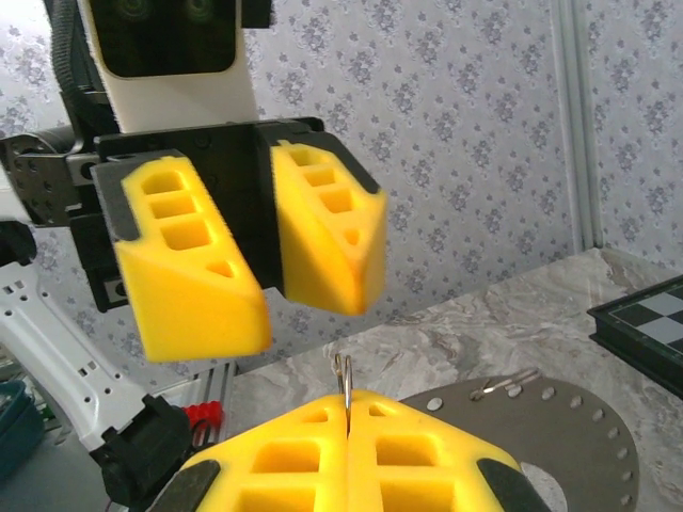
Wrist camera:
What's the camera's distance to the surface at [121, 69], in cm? 13.3
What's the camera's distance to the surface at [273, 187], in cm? 14.5
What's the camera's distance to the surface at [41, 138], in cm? 23.3
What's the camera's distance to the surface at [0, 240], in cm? 40.0
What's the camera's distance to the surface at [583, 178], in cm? 77.4
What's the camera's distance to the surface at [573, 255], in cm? 77.1
